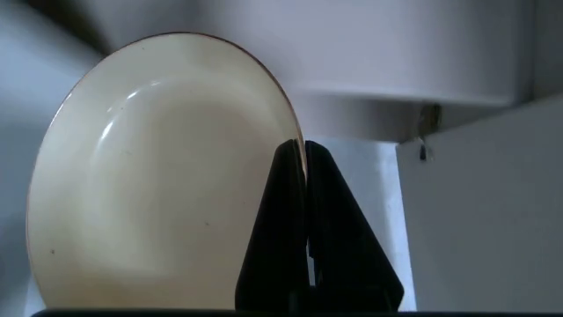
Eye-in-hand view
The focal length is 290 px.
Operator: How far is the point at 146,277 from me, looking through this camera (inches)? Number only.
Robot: 6.9
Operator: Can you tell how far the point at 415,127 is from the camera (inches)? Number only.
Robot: 20.7
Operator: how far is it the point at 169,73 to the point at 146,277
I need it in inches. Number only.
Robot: 4.9
